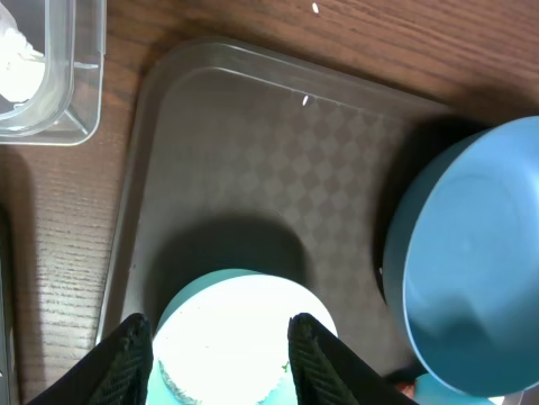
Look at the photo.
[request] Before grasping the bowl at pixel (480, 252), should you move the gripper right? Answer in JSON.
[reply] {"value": true}
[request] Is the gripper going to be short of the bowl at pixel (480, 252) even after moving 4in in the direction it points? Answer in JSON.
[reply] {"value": true}
